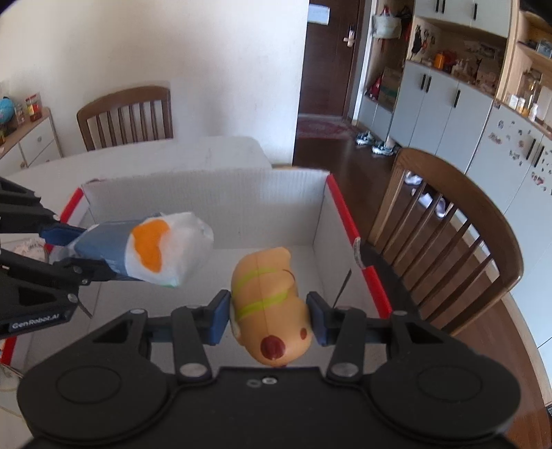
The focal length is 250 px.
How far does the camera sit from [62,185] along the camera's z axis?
0.407 meters

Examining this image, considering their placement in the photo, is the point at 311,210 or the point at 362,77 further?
the point at 362,77

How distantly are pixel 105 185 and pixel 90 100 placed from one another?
3.652 ft

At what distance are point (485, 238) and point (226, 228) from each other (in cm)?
52.3

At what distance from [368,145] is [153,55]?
2.136 meters

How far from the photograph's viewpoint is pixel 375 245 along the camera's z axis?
77.8 centimetres

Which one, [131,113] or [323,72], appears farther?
[323,72]

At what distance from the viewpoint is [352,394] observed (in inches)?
1.88

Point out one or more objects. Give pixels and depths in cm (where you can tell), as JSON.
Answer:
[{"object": "wooden chair", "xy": [455, 221]}, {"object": "box", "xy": [242, 211], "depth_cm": 27.7}, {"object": "pack", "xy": [159, 249], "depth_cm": 13.8}]

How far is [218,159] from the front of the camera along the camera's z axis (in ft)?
1.553

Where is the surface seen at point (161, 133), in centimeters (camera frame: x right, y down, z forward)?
(-51.0, -48.0, 106.6)

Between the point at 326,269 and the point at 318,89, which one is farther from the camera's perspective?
the point at 318,89

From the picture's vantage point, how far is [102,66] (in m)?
0.785

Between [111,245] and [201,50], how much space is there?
1114mm

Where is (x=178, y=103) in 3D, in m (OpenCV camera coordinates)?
(-0.426, -0.614, 1.029)

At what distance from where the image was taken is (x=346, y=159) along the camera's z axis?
211.9 centimetres

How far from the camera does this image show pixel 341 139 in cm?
241.6

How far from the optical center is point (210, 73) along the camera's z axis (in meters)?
0.963
